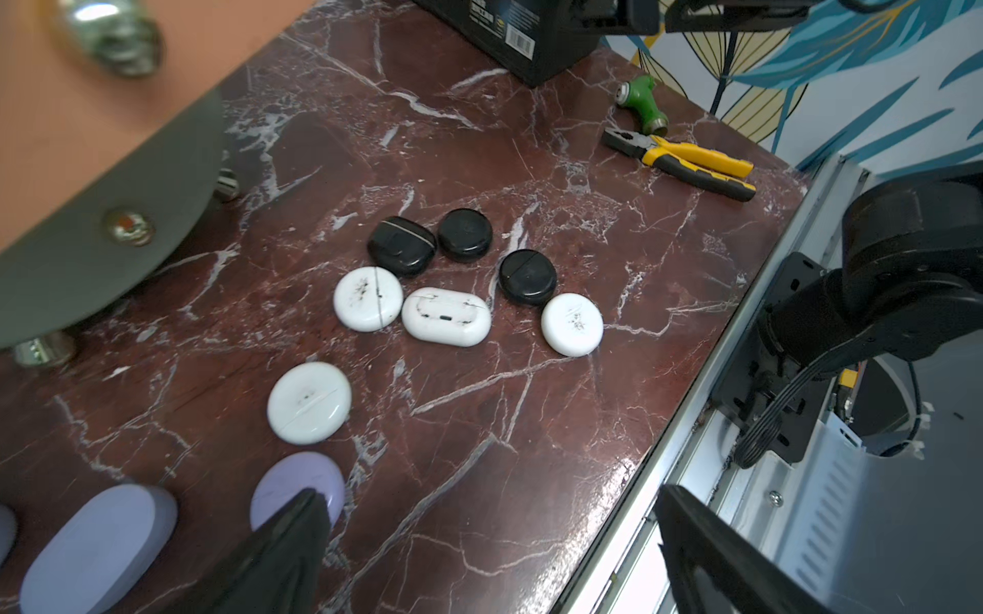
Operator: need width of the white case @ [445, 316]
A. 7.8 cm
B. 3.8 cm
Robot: B
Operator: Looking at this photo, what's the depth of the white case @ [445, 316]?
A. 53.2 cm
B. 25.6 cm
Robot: B
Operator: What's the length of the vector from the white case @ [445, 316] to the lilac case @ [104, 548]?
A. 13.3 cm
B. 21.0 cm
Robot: B
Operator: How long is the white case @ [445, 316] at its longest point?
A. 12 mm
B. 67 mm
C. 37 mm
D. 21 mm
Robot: B
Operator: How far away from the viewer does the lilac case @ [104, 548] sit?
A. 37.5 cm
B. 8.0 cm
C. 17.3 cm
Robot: C
